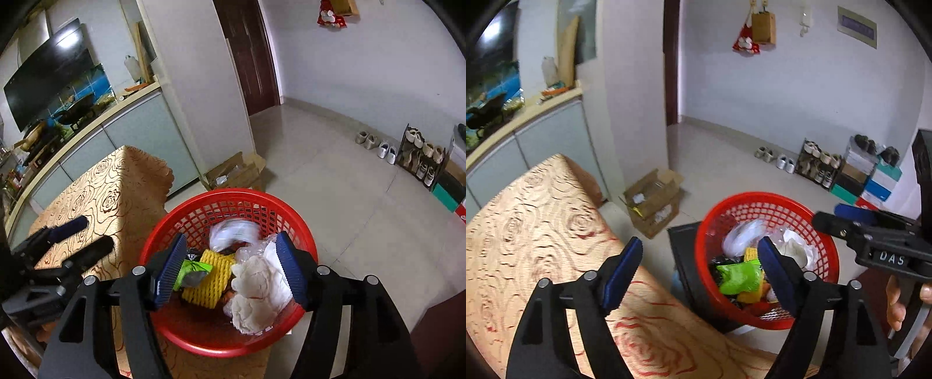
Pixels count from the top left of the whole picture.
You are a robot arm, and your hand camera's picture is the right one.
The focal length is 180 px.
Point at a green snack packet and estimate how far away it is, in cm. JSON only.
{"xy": [740, 277], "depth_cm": 18.5}
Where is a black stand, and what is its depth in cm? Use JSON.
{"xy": [687, 262], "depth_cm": 36.4}
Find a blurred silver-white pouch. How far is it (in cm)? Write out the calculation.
Location: (740, 239)
Edge pixels: (735, 225), (751, 244)
Apparent size = √((751 − 735)² + (244 − 225)²) = 25 px
Real size ≈ 3.8 cm
Depth = focal length × real size / apparent size = 180 × 3.8 / 25 = 27.4 cm
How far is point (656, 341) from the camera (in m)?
0.12
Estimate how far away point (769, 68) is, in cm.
124.7
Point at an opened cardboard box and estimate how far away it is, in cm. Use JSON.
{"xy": [652, 201], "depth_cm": 86.0}
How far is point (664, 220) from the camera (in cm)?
98.8
